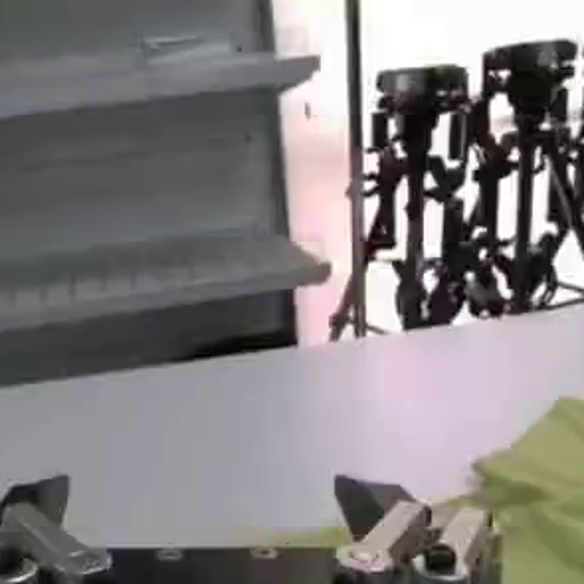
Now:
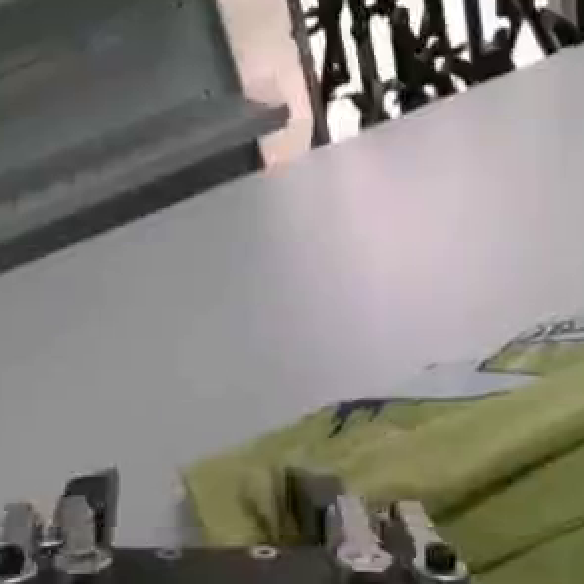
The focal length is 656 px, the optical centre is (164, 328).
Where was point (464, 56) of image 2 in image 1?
[508, 252]
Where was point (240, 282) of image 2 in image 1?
[260, 477]
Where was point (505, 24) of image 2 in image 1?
[553, 230]
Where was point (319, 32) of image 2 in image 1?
[374, 197]
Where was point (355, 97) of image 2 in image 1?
[396, 264]
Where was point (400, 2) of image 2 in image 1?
[458, 194]
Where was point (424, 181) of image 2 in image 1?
[464, 411]
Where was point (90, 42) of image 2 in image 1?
[156, 155]
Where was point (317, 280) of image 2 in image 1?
[341, 502]
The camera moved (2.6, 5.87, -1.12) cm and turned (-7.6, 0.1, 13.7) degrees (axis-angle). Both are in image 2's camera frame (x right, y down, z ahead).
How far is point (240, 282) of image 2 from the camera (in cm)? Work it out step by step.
In image 1: (260, 477)
Lens distortion: small
Corrected for the turn = (260, 477) rotated by (7.6, -0.1, -13.7) degrees = (279, 362)
Shift in y = 362 − 282 = 80 px
Pixels from centre = 362 − 328 = 34 px
Depth = (focal length × move down − pixels from centre × move ahead) ÷ shift = (656 × 5.87 − 34 × (-1.12)) ÷ 80 = (3850.72 − (-38.08)) ÷ 80 = 3888.8 ÷ 80 = 48.6 cm
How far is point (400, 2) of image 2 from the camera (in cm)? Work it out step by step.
In image 1: (458, 194)
Lens distortion: small
Corrected for the turn = (458, 194) rotated by (7.6, -0.1, -13.7) degrees = (417, 31)
Shift in y = 31 − 2 = 29 px
Pixels from centre = 31 − 328 = -297 px
Depth = (focal length × move down − pixels from centre × move ahead) ÷ shift = (656 × 5.87 − (-297) × (-1.12)) ÷ 29 = (3850.72 − 332.64) ÷ 29 = 3518.08 ÷ 29 = 121.3 cm
